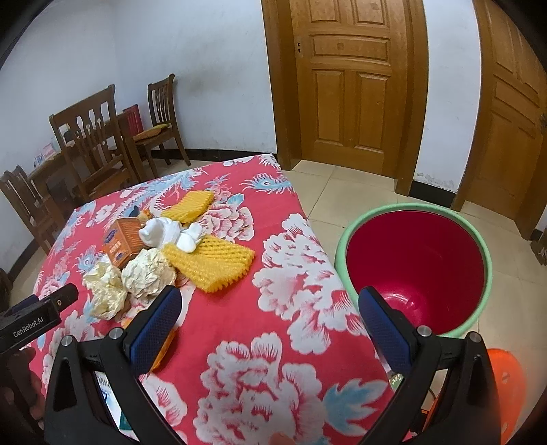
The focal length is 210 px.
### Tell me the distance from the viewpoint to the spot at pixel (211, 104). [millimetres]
Roughly 1460 mm from the viewpoint.

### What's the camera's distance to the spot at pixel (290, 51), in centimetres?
Looks like 105.8 cm.

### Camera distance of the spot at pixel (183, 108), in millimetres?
Maybe 1580 mm.

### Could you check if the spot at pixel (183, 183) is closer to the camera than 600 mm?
Yep.

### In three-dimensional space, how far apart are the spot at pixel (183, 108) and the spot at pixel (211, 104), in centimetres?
About 35.0 cm apart.

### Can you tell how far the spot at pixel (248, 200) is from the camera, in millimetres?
334 mm from the camera.

